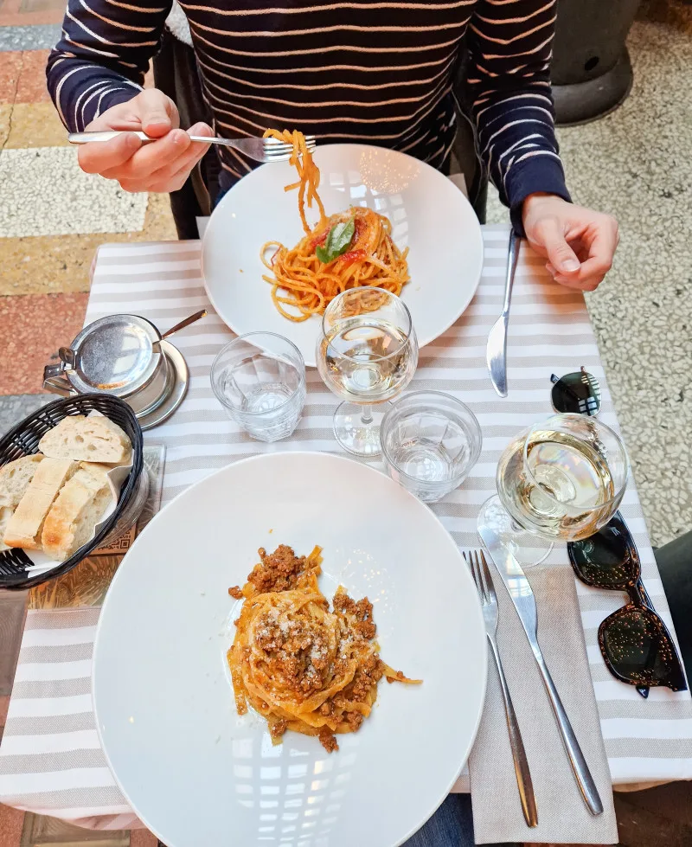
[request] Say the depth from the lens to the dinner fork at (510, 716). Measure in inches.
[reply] 24.1 inches
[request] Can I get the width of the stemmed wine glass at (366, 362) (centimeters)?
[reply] 8.3 centimeters
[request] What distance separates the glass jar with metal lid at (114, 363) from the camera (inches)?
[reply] 28.3 inches
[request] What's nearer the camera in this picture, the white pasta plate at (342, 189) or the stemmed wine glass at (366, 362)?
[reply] the stemmed wine glass
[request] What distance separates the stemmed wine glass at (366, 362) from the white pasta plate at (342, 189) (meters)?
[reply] 0.245 meters
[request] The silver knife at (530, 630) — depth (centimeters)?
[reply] 63.4 centimeters
